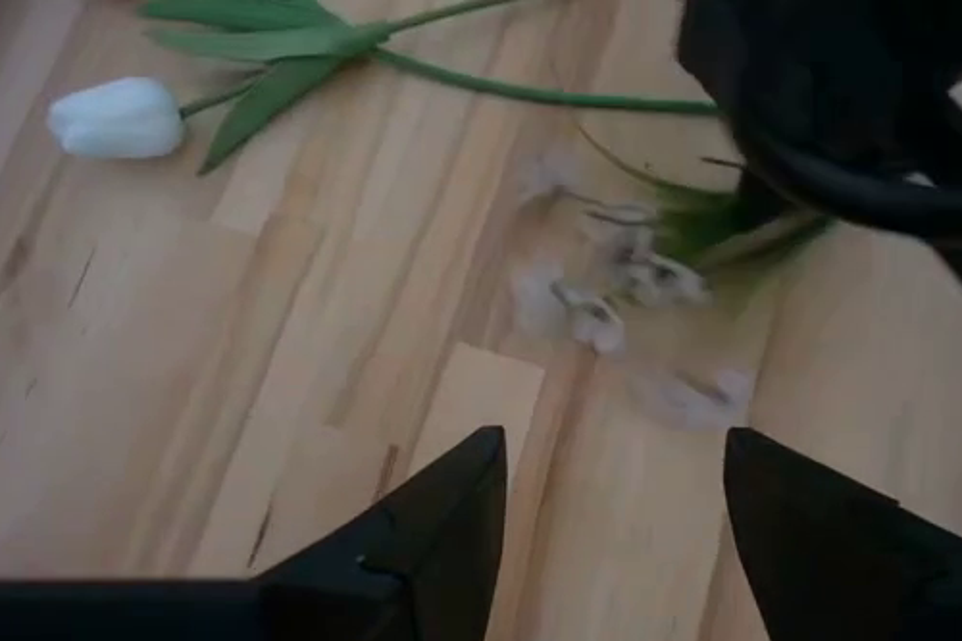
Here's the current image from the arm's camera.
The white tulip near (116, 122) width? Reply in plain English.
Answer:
Around 1.2 in across.
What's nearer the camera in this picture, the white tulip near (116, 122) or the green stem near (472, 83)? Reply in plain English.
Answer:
Closer: the white tulip
